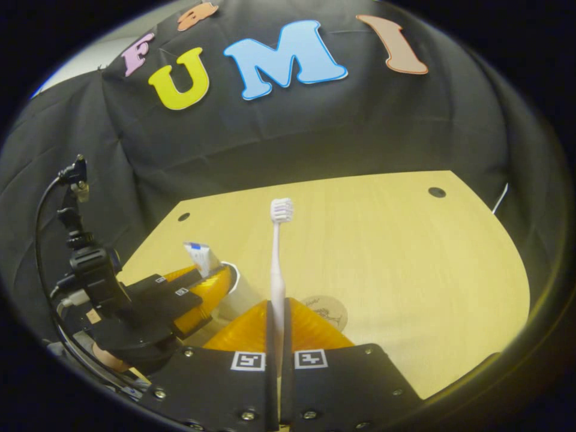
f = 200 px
Operator: Of the surface at column 122, row 249 and the surface at column 134, row 128, is the latter farther from the camera?
1: No
2: Yes
Robot: 1
Operator: Which is farther away in this picture, the surface at column 329, row 142 or the surface at column 201, row 133?
1: the surface at column 329, row 142
2: the surface at column 201, row 133
Robot: 2
Operator: which one is more distant the surface at column 177, row 195 or the surface at column 345, row 188
1: the surface at column 345, row 188
2: the surface at column 177, row 195
Robot: 2
Operator: Between the surface at column 122, row 249 and the surface at column 329, row 142, what's the distance?
1: 1225 mm
2: 5466 mm
3: 2588 mm
Robot: 1
